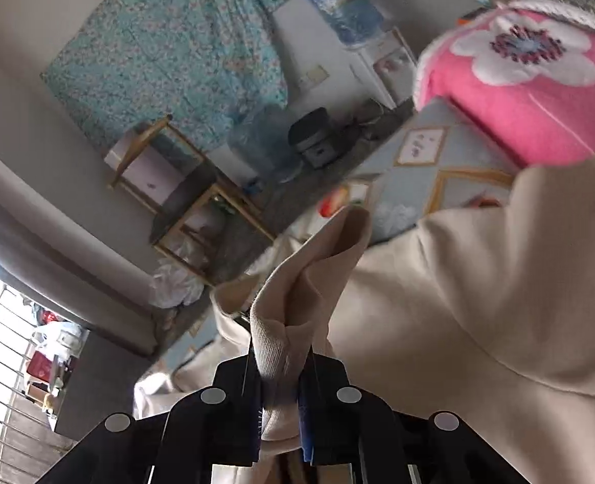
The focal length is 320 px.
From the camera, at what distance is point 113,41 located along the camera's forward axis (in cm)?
122.0

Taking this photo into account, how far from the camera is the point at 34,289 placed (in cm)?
109.3

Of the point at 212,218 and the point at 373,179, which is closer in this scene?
the point at 373,179

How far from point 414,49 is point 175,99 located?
4.407 ft

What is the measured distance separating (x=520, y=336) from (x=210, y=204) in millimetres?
1729

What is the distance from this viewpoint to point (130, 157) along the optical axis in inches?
49.85

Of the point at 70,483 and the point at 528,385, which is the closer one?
the point at 70,483

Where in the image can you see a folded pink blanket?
[545, 91]

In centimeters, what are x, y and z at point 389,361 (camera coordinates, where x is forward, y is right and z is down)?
(22.8, 7.3, 9.3)

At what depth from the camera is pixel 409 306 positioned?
0.817ft

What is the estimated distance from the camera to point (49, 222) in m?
1.222

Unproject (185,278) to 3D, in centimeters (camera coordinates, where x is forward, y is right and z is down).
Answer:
(147.7, -55.2, 17.7)

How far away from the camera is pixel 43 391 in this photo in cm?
103.5

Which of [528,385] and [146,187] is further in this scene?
[146,187]

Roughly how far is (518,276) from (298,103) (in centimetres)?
163.0

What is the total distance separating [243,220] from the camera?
1.739 m

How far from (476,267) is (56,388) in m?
1.582

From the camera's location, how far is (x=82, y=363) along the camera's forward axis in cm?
108.2
